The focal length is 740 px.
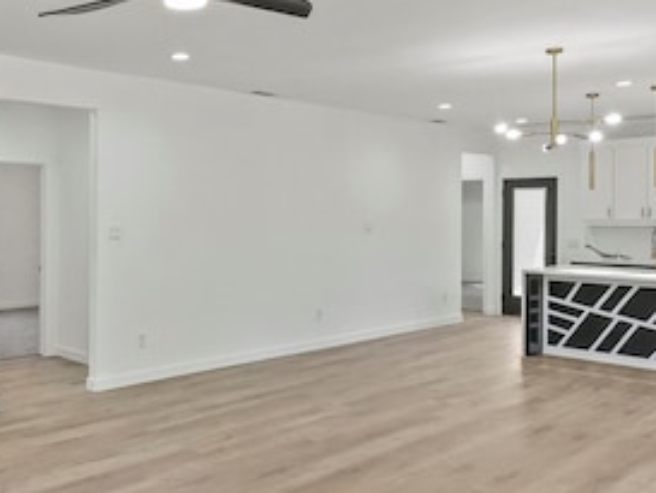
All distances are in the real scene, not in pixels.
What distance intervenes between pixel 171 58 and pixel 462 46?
215 centimetres

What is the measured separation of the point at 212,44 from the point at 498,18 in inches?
75.5

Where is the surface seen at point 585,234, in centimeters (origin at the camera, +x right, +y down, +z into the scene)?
(328, -18, 1012)

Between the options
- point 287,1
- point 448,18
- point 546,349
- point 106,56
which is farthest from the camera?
point 546,349

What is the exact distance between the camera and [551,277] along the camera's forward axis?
7.85m

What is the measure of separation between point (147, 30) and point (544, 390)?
4250 millimetres

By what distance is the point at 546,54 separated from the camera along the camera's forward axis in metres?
5.56

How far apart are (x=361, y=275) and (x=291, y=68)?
3.26 metres

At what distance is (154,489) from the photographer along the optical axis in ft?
12.7

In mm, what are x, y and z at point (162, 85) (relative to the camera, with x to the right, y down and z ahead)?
(-1507, -1452, 6435)

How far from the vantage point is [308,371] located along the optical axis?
6.89 metres

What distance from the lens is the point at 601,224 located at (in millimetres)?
9937

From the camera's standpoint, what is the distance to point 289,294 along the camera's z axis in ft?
25.4

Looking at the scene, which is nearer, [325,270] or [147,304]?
[147,304]

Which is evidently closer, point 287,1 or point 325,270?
point 287,1

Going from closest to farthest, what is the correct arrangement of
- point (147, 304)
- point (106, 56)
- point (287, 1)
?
point (287, 1) < point (106, 56) < point (147, 304)

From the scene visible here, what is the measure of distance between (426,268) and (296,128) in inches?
113

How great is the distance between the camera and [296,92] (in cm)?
714

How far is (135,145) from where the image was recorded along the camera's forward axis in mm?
6252

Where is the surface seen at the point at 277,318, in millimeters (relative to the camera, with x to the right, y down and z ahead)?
(-553, 733, 7599)

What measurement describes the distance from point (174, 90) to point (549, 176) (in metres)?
5.98

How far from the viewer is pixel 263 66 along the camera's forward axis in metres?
5.86

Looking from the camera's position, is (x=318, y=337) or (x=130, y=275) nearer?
(x=130, y=275)
